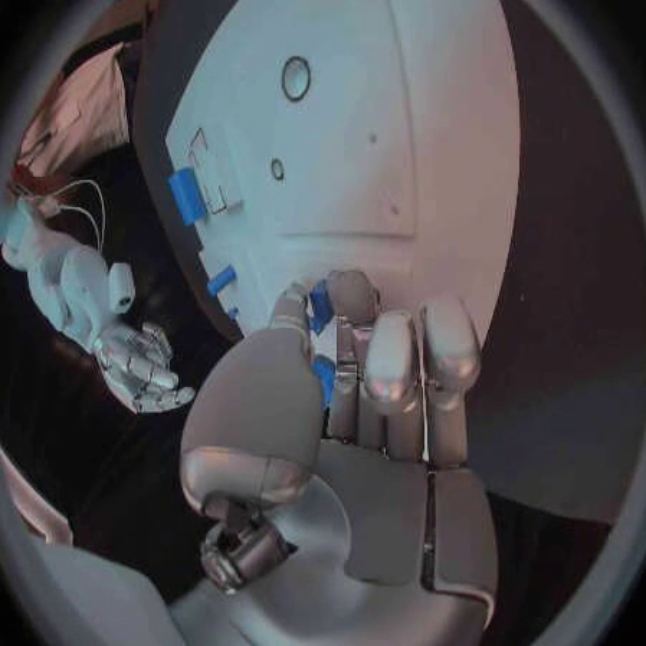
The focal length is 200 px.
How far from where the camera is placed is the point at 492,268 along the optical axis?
77 mm

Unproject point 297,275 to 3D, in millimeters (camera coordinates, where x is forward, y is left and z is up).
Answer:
(172, 23, 34)

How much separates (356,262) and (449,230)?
0.062 meters

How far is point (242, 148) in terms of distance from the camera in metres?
0.130

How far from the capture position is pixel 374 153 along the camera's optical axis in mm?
81

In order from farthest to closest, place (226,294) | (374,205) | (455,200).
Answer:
(226,294)
(374,205)
(455,200)

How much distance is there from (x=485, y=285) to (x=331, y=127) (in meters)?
0.108

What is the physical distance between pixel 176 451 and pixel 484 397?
1.053 m

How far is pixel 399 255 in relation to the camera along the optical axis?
4.24 inches

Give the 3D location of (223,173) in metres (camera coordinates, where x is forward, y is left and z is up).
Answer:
(0.145, 0.090, 0.110)

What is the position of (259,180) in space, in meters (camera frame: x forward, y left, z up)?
(0.140, 0.052, 0.094)

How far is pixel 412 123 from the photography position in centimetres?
6.6

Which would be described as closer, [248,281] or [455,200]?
[455,200]

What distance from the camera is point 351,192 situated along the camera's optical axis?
0.099 metres

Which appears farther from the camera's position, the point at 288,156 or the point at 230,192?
the point at 230,192

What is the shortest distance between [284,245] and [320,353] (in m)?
0.110

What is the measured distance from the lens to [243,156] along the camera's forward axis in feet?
0.440

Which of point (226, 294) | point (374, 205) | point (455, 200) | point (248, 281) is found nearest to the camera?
point (455, 200)

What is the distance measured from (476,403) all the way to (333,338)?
14.3 cm

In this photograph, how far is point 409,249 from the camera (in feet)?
0.336

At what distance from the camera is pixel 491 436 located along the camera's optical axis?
0.441 feet

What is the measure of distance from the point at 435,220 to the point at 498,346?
0.077 m

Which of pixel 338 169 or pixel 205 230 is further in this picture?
pixel 205 230
